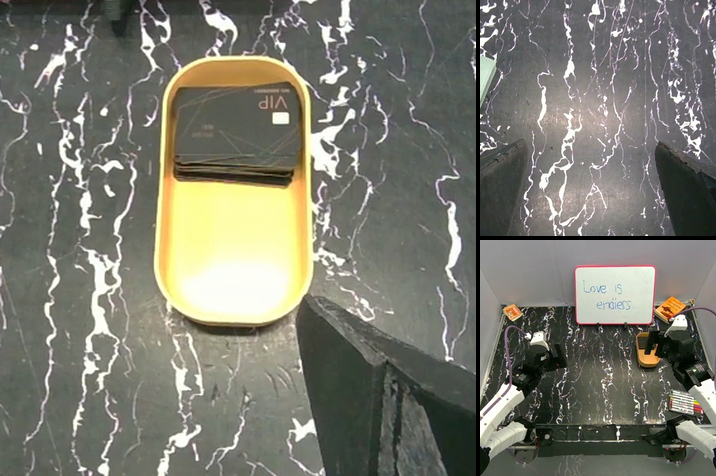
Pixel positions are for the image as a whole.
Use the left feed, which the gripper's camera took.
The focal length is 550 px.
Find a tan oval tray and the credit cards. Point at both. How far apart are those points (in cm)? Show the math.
Tan oval tray: pixel (233, 264), depth ≈ 39.2 cm
Credit cards: pixel (236, 136), depth ≈ 38.8 cm
Gap in the image plane ≈ 9.0 cm
Depth gap = 39.2 − 38.8 = 0.4 cm
Distance = √(gap in the image plane² + depth gap²) = √(9.0² + 0.4²) = 9.0 cm
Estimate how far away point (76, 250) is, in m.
0.413
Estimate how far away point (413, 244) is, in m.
0.386
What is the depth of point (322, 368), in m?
0.126
